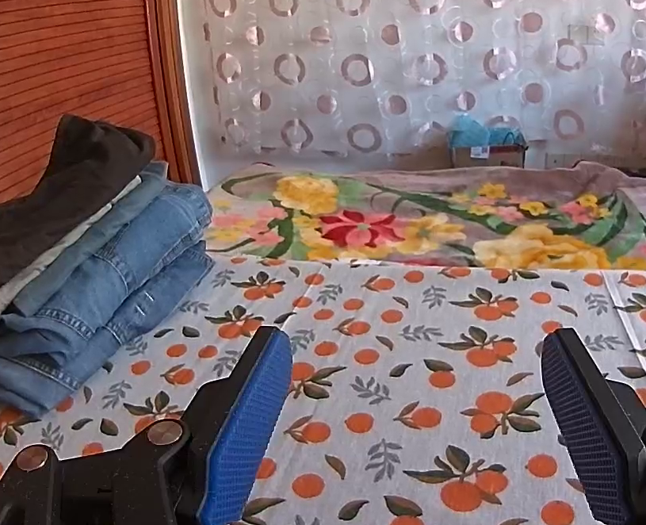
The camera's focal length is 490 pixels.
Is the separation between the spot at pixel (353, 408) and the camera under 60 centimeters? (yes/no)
Yes
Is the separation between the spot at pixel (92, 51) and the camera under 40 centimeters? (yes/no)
No
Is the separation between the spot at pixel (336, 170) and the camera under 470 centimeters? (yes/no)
Yes
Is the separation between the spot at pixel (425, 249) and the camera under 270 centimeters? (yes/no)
Yes
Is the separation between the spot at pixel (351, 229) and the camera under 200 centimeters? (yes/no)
Yes
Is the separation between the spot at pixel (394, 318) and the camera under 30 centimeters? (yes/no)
No
